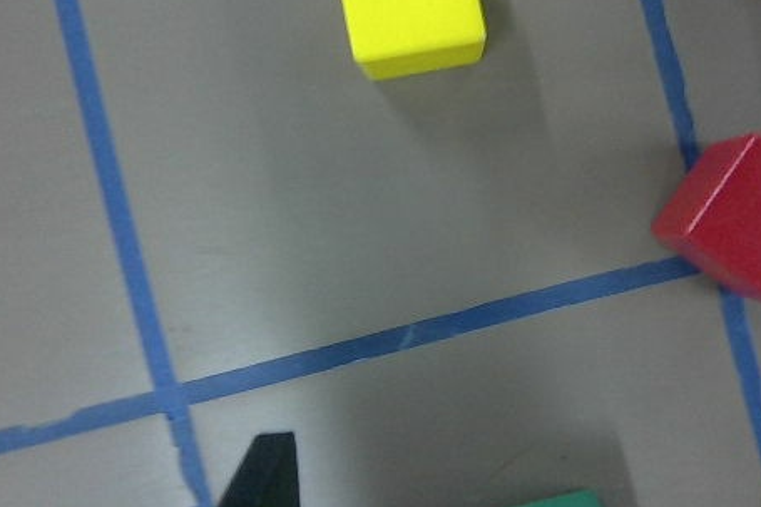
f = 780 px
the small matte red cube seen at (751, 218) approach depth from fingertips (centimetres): 12.8
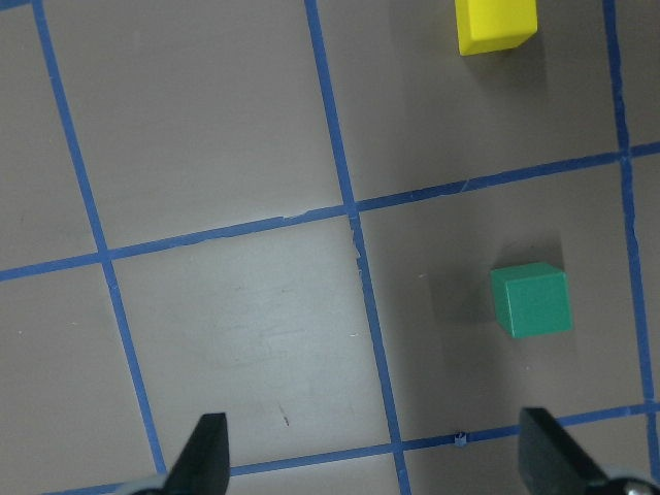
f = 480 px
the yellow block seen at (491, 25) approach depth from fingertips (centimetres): 22.1
